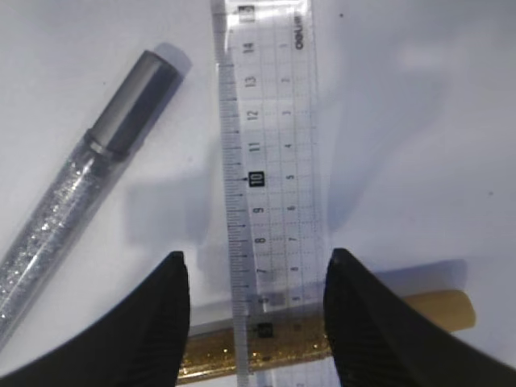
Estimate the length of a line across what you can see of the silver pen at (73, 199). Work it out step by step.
Physical size ≈ 1.6 cm
Endpoints: (52, 184), (94, 213)
Apparent size = √((94 - 52)² + (213 - 184)²) = 51 px
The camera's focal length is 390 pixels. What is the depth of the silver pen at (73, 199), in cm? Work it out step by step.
Depth = focal length · physical size / apparent size = 390 · 1.6 / 51 = 12.2 cm
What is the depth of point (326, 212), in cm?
13.4
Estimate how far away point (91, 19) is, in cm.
11.9
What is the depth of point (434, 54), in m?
0.124
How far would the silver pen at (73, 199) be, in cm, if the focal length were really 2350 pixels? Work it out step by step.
Depth = focal length · physical size / apparent size = 2350 · 1.6 / 51 = 73.7 cm
